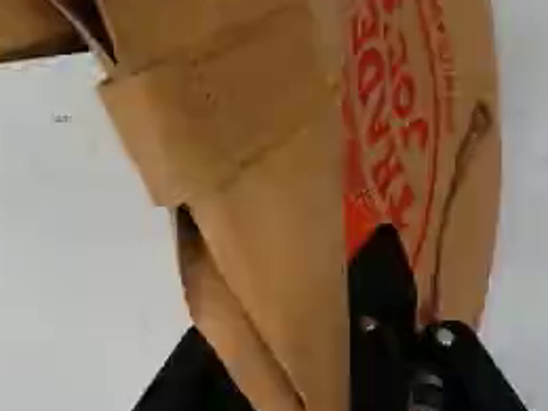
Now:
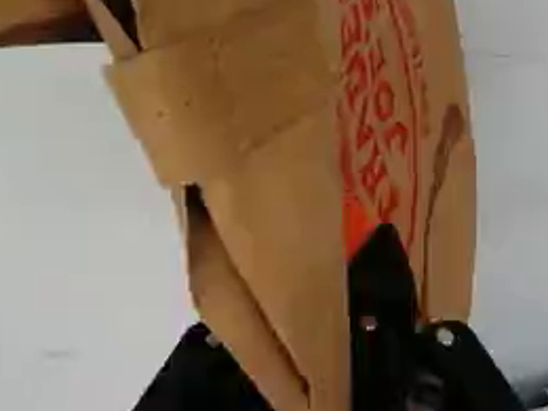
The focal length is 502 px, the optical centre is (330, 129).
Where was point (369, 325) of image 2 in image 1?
on the gripper
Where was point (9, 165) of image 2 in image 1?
out of view
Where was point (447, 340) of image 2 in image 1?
on the gripper
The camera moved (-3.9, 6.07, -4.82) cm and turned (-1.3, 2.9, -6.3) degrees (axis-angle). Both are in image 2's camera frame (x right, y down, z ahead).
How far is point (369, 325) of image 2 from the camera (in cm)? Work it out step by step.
In image 1: it moves with the camera, so can't triangulate
Depth ≈ 12.9 cm
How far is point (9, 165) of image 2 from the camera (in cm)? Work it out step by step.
In image 1: out of view, so can't triangulate
Depth ≈ 53.4 cm
